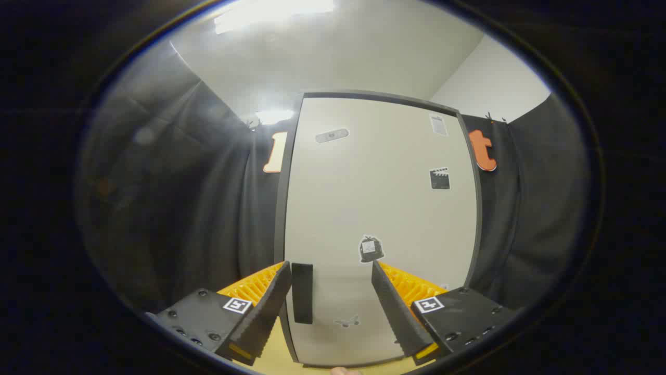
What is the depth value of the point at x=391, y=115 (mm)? 244 mm
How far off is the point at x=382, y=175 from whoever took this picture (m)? 0.222 m
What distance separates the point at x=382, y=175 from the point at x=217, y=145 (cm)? 79.1 cm
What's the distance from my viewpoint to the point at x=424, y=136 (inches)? 9.3 in
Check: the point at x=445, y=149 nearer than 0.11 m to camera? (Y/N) N
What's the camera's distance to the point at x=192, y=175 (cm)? 51.8 cm
